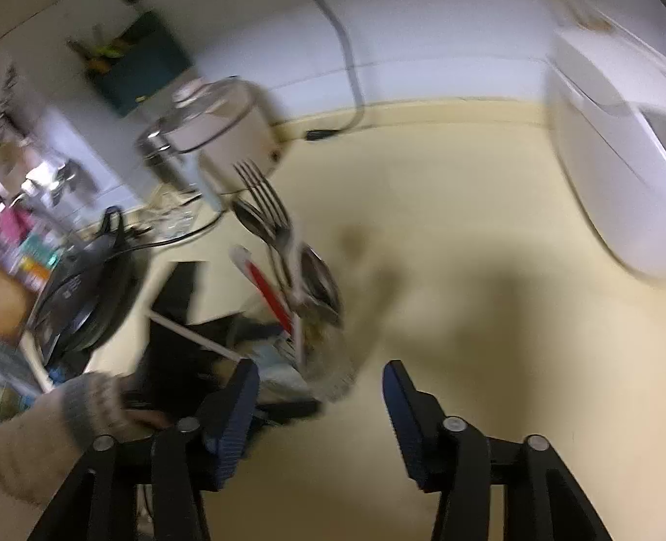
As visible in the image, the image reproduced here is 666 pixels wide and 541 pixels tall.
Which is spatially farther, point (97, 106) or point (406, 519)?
point (97, 106)

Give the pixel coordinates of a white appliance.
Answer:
(624, 163)

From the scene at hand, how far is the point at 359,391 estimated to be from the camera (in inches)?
10.05

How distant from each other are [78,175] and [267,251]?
1.790 feet

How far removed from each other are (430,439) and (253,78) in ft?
1.929

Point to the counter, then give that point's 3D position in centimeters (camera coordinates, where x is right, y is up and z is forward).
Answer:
(469,301), at (13.3, -2.9, 26.9)

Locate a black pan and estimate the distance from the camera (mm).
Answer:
[84, 296], 378 mm

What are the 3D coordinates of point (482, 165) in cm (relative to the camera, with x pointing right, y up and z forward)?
(21.0, 14.9, 36.6)

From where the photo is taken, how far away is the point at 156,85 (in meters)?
0.407

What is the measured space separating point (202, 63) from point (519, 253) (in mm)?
602

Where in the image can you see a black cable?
(352,71)

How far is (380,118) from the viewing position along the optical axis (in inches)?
19.18

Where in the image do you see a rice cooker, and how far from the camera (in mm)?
[215, 126], 398 mm

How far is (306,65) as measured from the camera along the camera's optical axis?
42.7cm

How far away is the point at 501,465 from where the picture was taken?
5.9 cm

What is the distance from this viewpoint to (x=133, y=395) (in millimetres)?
165

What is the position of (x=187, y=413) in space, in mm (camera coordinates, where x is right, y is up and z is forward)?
(-99, -97, 170)

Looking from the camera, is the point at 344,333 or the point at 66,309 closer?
the point at 344,333

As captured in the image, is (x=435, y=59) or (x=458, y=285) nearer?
(x=458, y=285)

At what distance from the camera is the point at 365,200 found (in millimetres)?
398

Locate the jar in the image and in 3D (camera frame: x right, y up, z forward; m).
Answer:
[322,343], at (-0.006, -0.044, 0.177)

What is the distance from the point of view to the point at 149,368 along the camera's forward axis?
0.165 m

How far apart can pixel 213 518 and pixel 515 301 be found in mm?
378
